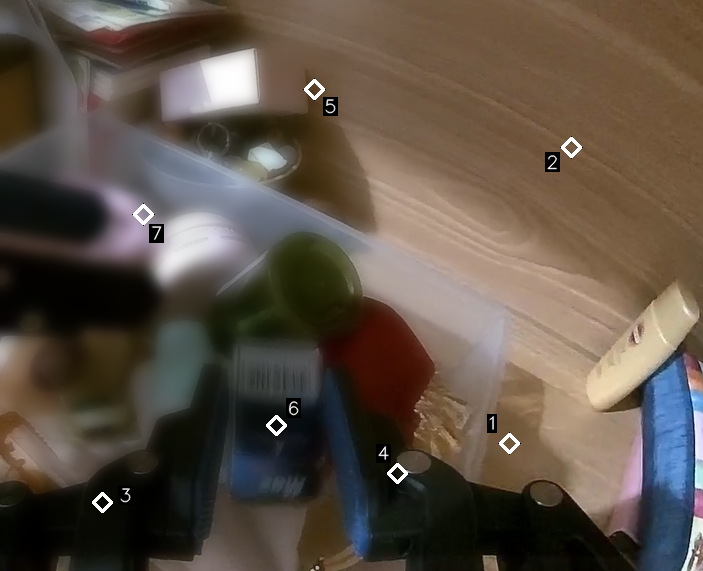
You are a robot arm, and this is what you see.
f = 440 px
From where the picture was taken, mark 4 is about eight centimetres away.
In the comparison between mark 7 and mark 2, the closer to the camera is mark 7.
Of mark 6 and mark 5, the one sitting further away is mark 5.
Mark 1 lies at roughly twenty-four centimetres from the camera.
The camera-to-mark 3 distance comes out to six centimetres.
